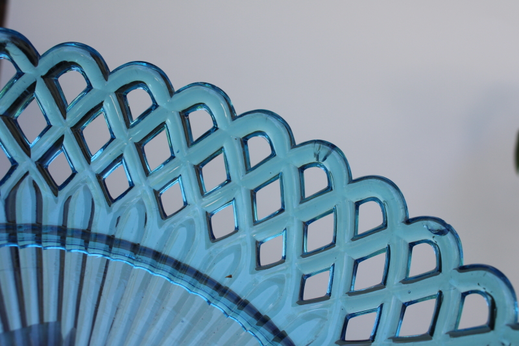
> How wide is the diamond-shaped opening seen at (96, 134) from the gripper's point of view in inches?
Somewhere near 0.5 in.
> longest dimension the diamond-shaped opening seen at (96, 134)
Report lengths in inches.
Looks like 0.7 in.
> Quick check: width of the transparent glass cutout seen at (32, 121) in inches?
About 0.4 in, judging by the image.
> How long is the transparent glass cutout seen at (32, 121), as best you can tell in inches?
Approximately 0.6 in.
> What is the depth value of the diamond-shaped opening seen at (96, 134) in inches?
About 8.4 in.
